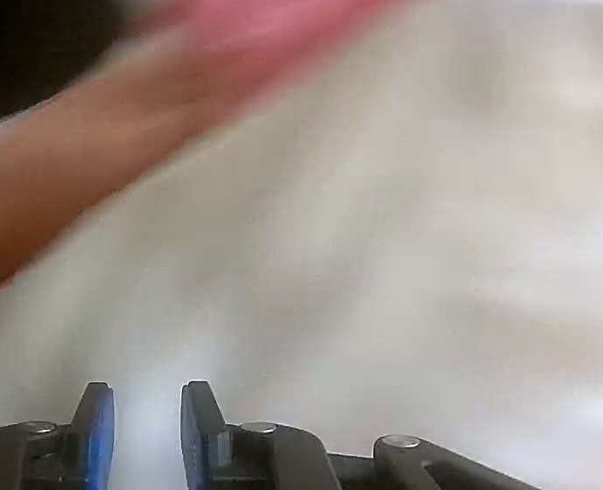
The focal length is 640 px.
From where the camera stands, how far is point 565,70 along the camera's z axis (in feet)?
0.795

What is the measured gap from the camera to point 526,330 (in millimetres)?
184

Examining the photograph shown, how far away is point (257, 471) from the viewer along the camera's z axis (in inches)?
3.74

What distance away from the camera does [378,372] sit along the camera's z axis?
18.2 cm

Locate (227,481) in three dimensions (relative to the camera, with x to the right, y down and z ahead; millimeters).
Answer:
(-10, 36, 93)

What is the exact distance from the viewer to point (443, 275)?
19.7cm

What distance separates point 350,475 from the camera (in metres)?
0.092

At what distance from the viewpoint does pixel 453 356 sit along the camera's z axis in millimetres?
183

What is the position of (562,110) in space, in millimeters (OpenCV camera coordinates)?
(101, -49, 231)

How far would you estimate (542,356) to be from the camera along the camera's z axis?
0.587 feet

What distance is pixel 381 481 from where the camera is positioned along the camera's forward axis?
89mm
